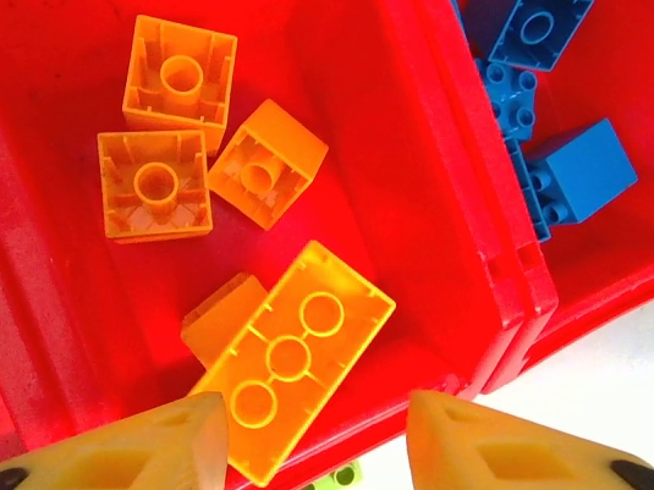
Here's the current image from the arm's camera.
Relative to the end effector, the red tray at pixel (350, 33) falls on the right.
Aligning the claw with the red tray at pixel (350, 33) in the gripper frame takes 0.011 metres to the right and 0.064 metres up.
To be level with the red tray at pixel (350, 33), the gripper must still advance 0.099 metres.
